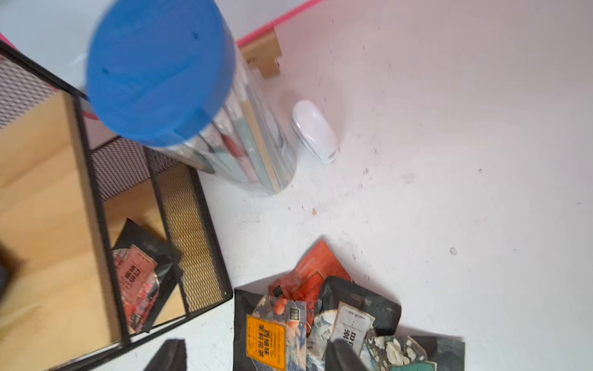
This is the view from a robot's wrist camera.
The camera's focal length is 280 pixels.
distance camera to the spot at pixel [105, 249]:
15 centimetres
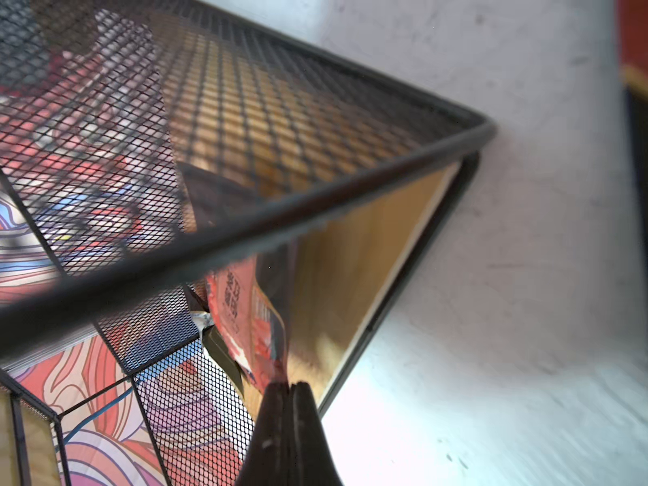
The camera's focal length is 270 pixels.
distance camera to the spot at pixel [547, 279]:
6 centimetres
